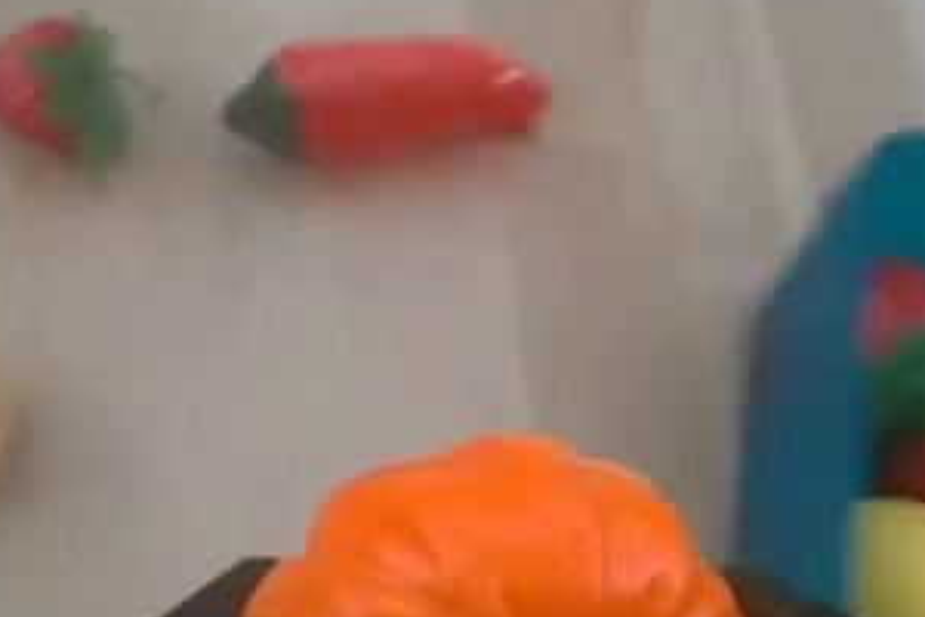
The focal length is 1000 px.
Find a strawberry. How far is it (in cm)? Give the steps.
Location: (50, 78)
Edges: (36, 139), (95, 27)
Size in pixels = sqrt((95 - 36)**2 + (139 - 27)**2) = 127 px
Actual size ~ 3.1 cm
Distance from the camera = focal length * actual size / size in pixels = 1000 * 3.1 / 127 = 24.4 cm
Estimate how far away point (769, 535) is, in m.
0.23
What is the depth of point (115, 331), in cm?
25.4
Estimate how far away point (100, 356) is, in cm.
25.2
